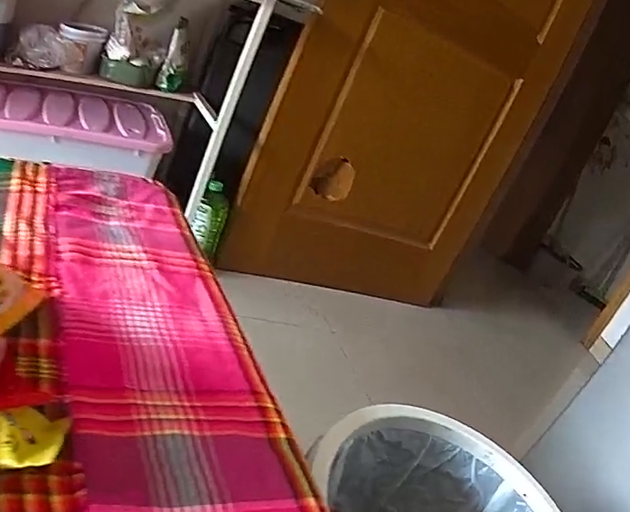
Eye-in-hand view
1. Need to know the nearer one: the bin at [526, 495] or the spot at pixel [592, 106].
the bin at [526, 495]
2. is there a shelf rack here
yes
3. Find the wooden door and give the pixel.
[428, 52]
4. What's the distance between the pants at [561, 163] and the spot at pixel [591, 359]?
No pants in view, so I can't say.
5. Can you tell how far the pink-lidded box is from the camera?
1.07m
